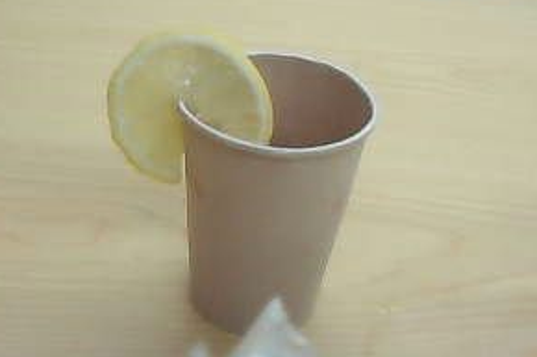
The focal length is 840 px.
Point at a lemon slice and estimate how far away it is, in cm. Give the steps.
Position in the image: (186, 93)
Edge pixels: (111, 133), (256, 68)
Size in the image = sqrt((256 - 111)^2 + (133 - 68)^2) = 159 px
Real size ≈ 5.7 cm
Depth = focal length * real size / size in the image = 840 * 5.7 / 159 = 30.1 cm
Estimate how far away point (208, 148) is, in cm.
28.8
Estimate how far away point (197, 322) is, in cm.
33.3
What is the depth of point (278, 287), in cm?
31.7
